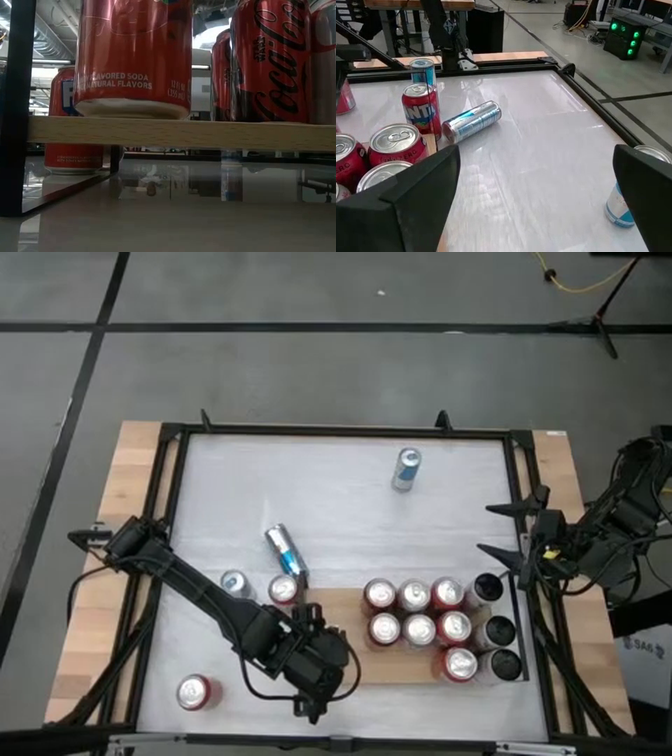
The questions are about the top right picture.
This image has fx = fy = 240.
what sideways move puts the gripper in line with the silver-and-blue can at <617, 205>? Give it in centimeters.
Roughly 15.3 centimeters right.
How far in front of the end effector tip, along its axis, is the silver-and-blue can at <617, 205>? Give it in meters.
About 0.211 meters along the axis.
